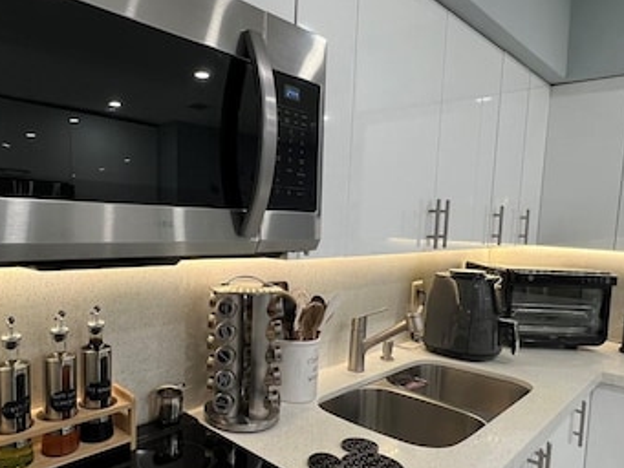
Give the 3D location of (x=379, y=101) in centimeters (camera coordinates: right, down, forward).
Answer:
(15, -32, 125)

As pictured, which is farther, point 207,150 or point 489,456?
point 489,456

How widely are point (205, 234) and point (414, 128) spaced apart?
877 millimetres

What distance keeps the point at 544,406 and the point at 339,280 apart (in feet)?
2.23

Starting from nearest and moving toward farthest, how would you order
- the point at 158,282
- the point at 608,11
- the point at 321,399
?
the point at 158,282
the point at 321,399
the point at 608,11

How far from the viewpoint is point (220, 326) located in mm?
1055

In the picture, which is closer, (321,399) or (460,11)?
(321,399)

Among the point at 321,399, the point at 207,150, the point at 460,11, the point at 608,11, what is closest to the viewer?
the point at 207,150

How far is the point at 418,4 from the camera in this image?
4.57 ft

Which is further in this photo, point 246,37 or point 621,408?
point 621,408

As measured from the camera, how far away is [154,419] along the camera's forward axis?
1.06m

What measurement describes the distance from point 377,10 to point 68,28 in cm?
85

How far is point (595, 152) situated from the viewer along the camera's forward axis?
2405 mm

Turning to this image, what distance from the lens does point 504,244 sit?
2198 millimetres

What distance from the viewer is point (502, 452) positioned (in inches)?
44.1

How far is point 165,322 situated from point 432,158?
927 millimetres

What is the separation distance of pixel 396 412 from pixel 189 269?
2.65 feet

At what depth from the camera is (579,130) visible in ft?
8.01

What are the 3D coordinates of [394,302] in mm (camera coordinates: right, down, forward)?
(307, 284, 2004)

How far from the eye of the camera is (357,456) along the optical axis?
102 centimetres

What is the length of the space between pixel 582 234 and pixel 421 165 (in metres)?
1.31

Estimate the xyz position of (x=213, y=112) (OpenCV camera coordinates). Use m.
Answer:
(-0.16, -0.18, 0.72)

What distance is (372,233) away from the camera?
1268 mm
